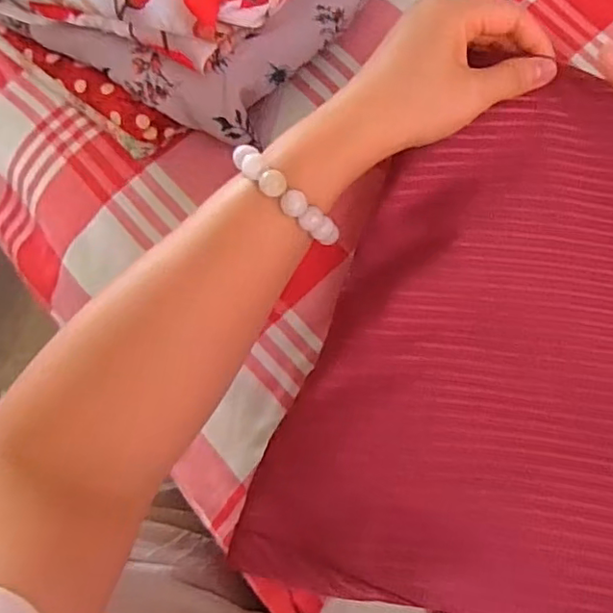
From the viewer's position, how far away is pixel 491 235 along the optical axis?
30.6cm

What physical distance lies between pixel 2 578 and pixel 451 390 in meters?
0.20

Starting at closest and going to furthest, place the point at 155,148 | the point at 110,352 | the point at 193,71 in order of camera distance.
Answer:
1. the point at 110,352
2. the point at 193,71
3. the point at 155,148

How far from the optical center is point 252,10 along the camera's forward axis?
1.141 ft

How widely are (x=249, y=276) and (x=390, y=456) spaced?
11.5 centimetres

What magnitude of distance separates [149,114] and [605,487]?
1.176 feet

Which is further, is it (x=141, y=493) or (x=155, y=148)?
(x=155, y=148)

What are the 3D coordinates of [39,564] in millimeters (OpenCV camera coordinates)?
(-101, 102, 262)

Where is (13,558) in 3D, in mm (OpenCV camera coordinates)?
(-110, 98, 261)

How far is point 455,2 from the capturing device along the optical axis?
0.28 m

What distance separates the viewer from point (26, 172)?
0.46 meters

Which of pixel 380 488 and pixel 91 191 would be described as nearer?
pixel 380 488

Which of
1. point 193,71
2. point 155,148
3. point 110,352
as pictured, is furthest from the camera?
point 155,148

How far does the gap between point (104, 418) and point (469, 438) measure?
0.567ft

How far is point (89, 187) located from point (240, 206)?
0.19m

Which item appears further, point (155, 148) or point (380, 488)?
point (155, 148)

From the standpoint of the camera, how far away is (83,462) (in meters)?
0.28

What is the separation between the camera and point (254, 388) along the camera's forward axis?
0.36 metres

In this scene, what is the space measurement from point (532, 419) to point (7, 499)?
0.782 feet

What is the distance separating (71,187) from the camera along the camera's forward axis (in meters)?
0.44

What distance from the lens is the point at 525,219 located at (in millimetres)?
303

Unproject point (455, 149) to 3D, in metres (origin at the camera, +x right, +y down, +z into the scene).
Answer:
(0.086, -0.090, 0.311)

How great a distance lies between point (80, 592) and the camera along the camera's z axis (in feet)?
0.88
